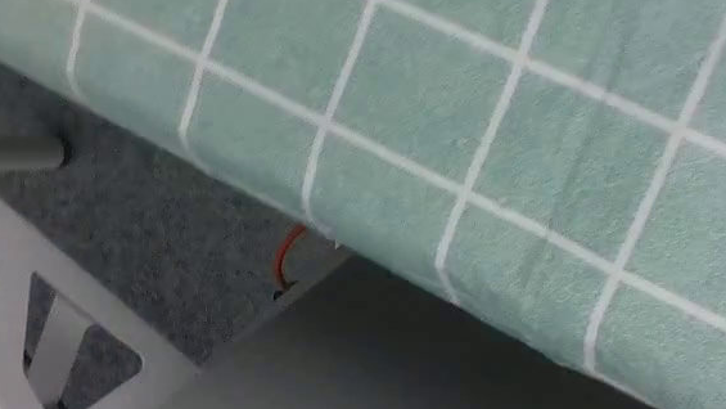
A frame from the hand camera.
At what distance from the camera does the spot at pixel 267,241 appear in centimetres? Return JSON.
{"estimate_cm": 129.7}
Is the spot at pixel 79,23 farther from the camera than the spot at pixel 319,320? Return JSON.
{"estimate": false}
Distance, the spot at pixel 635,212 to the spot at pixel 319,320 in centimetres? Return JSON.
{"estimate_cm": 42.4}
Quick one: depth of the spot at pixel 626,242 in centimetres? Return JSON.
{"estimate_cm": 29.6}
Can you estimate how far the spot at pixel 267,241 is from the spot at pixel 79,23 in centimetres? Return JSON.
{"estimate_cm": 92.2}
How far away does the spot at pixel 635,212 sit from the point where this was shot in centimetres? Return JSON.
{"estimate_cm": 29.4}
What is the Euclidean distance between the spot at pixel 612,205 and the spot at pixel 626,242 in centimetres? Return JSON.
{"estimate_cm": 1.0}
From where this photo was taken, how far away is the spot at pixel 34,317 in centimetres? Return JSON.
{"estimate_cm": 58.9}
